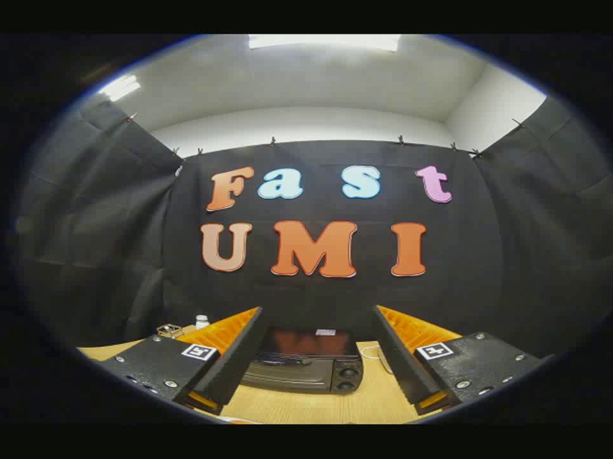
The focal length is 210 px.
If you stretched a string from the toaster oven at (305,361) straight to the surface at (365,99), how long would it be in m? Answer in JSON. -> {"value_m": 2.232}
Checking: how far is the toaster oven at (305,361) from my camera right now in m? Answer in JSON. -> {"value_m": 0.315}
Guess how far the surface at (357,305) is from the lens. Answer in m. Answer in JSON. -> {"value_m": 0.768}
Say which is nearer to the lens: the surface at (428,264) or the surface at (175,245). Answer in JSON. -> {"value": "surface at (428,264)"}
